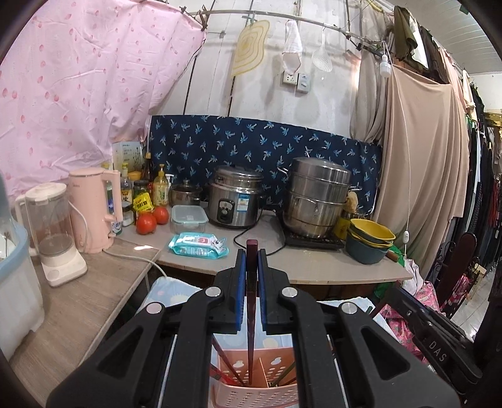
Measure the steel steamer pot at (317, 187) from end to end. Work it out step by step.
Real size ≈ 33.4 cm
Edges: (310, 237), (314, 157)
Size in pixels = √((314 - 310)² + (237 - 157)²) = 80 px
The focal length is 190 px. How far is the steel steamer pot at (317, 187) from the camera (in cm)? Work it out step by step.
Depth = focal length × real size / size in pixels = 190 × 33.4 / 80 = 79.3 cm
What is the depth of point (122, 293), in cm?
33.9
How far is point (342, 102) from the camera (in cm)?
106.8
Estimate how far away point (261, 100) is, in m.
1.063
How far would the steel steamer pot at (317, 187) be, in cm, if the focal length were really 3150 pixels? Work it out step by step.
Depth = focal length × real size / size in pixels = 3150 × 33.4 / 80 = 1315.1 cm
